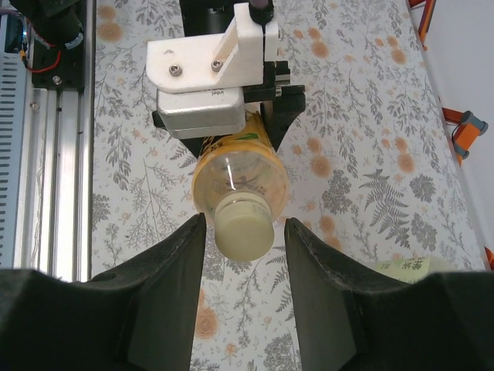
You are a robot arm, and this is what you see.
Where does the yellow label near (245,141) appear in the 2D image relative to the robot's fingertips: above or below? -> above
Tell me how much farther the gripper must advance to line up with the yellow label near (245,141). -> 2 inches
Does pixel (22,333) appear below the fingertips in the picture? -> yes
